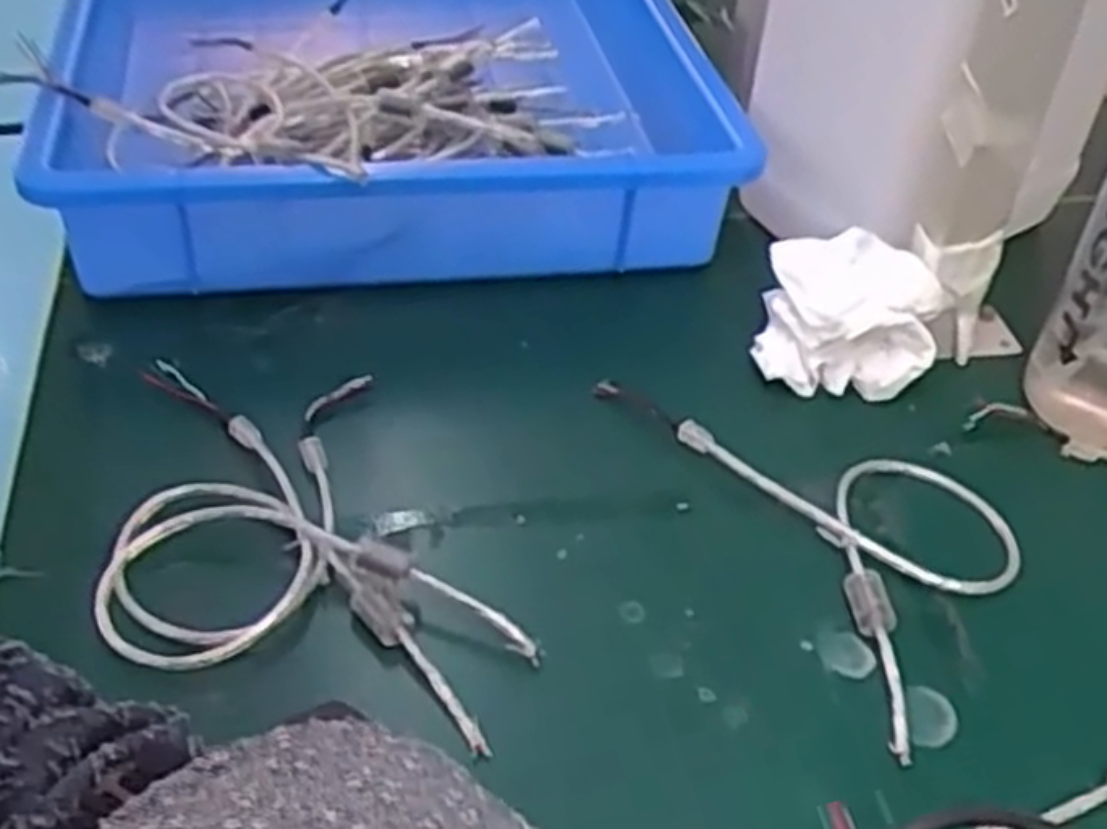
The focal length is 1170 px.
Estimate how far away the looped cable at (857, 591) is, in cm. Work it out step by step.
Edges: (598, 383), (911, 763)
Real span ~ 22.3 cm
Apparent span = sqrt((911 - 598)**2 + (763 - 383)**2) = 492 px
Distance from the camera = focal length * real span / apparent span = 1170 * 22.3 / 492 = 53.0 cm
